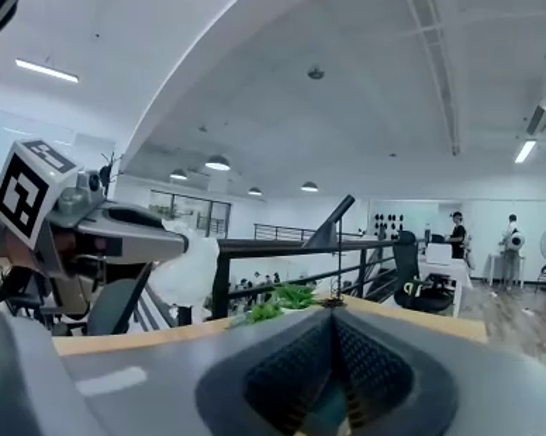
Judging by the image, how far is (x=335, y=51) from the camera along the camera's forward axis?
94.20 inches

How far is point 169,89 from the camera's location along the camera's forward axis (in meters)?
1.754

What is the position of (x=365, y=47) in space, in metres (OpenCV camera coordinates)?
(1.107, -2.319, 2.165)

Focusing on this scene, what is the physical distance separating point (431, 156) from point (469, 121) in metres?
1.870

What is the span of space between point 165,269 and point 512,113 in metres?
4.900

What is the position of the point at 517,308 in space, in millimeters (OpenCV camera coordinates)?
(3710, 1598, 1839)

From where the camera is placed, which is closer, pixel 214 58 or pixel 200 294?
pixel 200 294

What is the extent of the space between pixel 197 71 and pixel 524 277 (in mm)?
6731

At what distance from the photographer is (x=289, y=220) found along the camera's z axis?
5.536m

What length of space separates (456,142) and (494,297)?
3.542m

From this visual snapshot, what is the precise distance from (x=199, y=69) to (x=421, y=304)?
2926 mm

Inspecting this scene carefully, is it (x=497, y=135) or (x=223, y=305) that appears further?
(x=497, y=135)

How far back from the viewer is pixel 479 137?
119.71 inches

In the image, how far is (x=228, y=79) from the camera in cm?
341.3

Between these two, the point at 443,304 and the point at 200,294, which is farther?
the point at 443,304

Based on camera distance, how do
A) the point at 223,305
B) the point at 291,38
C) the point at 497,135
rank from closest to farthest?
the point at 223,305 → the point at 291,38 → the point at 497,135

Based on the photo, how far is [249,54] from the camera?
2787 mm

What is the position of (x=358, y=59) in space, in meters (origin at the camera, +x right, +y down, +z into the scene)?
(1.107, -2.305, 2.430)

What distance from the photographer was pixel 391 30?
1751mm

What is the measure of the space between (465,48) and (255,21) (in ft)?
8.446

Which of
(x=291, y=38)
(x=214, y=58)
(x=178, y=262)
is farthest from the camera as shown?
(x=291, y=38)

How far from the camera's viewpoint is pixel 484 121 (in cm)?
251.5

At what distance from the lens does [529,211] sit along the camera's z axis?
2570 millimetres
